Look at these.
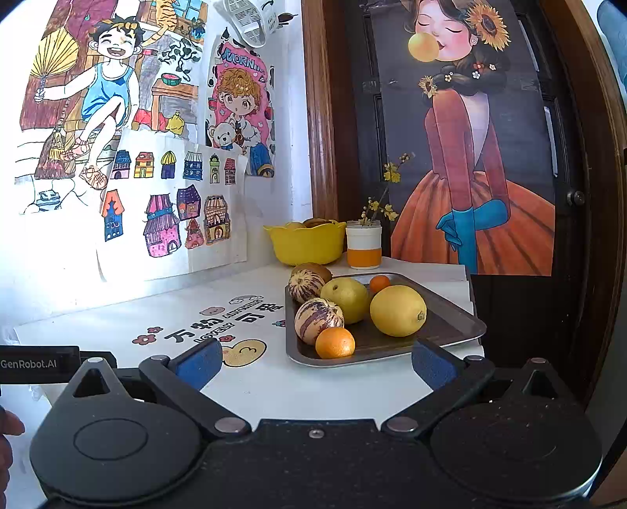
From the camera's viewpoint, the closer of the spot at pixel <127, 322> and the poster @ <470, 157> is the spot at pixel <127, 322>.
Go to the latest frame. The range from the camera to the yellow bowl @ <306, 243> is 61.8 cm.
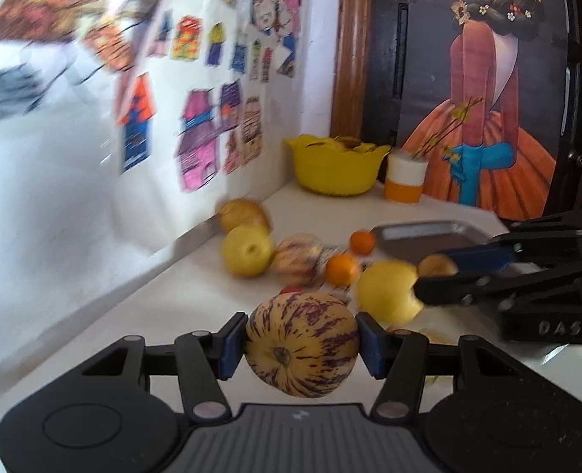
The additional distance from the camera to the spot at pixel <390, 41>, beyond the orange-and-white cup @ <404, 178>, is 18.4 cm.
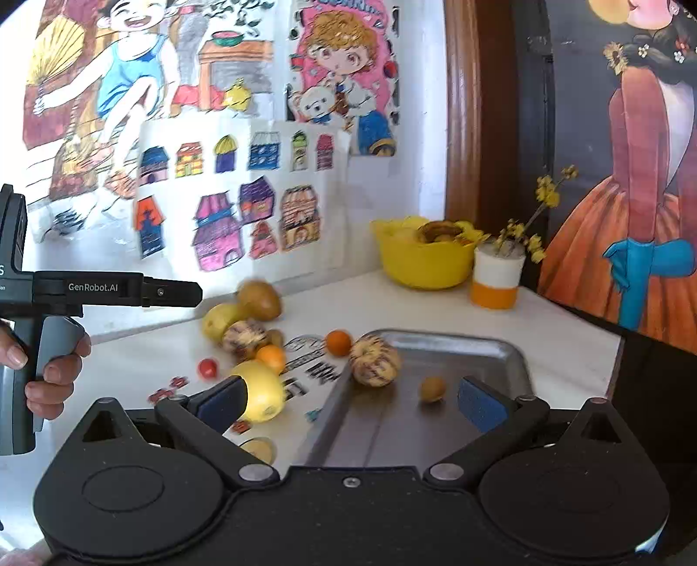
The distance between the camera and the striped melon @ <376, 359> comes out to 29.3 cm.
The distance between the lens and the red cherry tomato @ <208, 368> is 31.5 cm.
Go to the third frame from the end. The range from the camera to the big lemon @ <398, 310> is 26.4 cm.
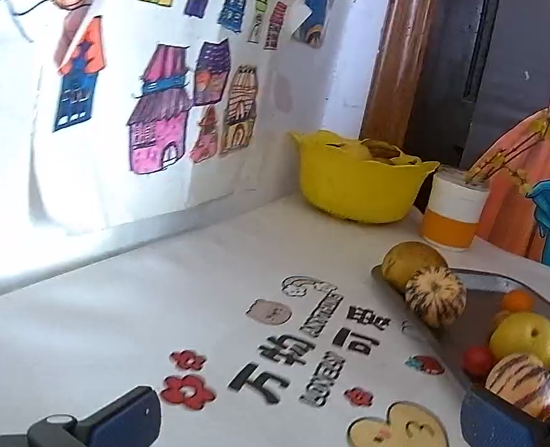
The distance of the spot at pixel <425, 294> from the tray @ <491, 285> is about 16.5 cm.
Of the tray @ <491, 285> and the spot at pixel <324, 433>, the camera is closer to the spot at pixel <324, 433>.
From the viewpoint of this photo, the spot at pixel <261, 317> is 33.3 cm away.
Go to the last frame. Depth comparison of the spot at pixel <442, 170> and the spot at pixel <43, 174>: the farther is the spot at pixel <442, 170>.
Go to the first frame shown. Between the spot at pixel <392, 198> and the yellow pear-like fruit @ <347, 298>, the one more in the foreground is the yellow pear-like fruit @ <347, 298>.
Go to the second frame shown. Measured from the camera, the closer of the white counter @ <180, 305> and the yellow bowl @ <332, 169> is the white counter.
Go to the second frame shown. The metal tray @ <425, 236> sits 43.2 cm from the camera.
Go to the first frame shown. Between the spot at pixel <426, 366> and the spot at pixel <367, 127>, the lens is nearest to the spot at pixel <426, 366>.
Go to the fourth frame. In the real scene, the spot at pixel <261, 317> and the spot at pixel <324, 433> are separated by 12.2 cm, point to point.
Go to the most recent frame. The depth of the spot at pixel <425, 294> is 35.2 cm.
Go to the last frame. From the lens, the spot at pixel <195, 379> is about 24.8 cm away.
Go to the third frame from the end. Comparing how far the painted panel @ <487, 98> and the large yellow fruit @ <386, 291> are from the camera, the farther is the painted panel.
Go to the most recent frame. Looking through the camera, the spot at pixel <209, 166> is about 45.3 cm away.
